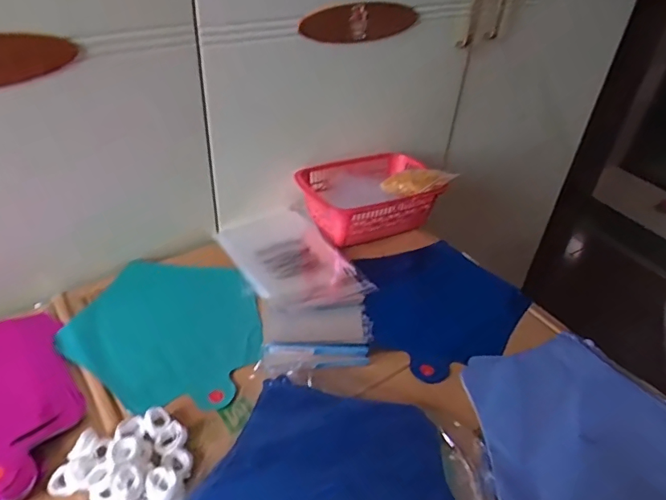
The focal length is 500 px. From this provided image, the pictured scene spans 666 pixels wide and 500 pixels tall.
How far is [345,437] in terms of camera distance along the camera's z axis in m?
0.47

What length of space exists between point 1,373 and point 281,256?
349 mm

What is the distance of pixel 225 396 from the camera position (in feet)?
1.73

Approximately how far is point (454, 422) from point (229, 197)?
456 mm

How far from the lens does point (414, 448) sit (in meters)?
0.47

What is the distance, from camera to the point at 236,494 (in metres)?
0.42

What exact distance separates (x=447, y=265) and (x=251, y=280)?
0.31 metres

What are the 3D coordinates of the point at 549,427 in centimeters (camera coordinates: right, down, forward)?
(22.8, 18.6, 52.0)

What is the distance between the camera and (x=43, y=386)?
1.706 ft

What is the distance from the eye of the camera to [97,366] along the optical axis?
0.54m

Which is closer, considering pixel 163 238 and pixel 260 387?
pixel 260 387

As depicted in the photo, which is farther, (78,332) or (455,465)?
(78,332)

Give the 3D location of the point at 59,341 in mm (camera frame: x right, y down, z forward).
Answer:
(-309, 103, 571)

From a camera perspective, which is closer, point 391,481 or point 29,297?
point 391,481

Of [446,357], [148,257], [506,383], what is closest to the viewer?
[506,383]

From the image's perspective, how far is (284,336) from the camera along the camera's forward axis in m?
0.58

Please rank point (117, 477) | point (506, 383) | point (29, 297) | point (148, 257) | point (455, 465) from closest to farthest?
point (117, 477)
point (455, 465)
point (506, 383)
point (29, 297)
point (148, 257)

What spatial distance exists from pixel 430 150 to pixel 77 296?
26.42 inches

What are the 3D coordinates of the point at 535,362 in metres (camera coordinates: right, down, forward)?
(0.236, 0.132, 0.579)

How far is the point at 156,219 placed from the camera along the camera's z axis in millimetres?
705

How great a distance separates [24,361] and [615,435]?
0.64 meters

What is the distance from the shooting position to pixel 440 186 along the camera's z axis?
2.507ft

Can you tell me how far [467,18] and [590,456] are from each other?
0.64m
